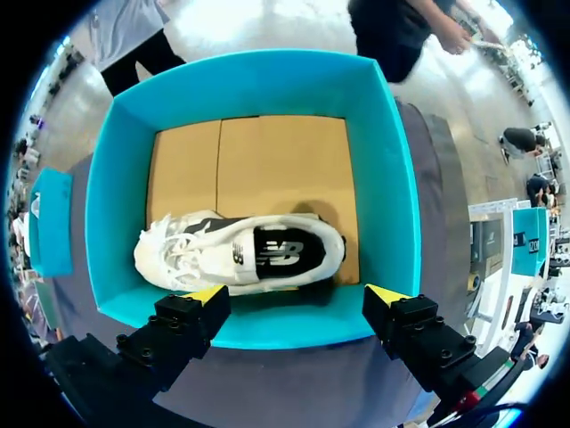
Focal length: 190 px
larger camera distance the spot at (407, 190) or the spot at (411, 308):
the spot at (407, 190)
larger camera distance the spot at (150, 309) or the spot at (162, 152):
the spot at (162, 152)
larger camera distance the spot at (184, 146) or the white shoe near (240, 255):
the spot at (184, 146)
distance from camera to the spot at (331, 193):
27.4 centimetres
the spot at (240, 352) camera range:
25.3 centimetres
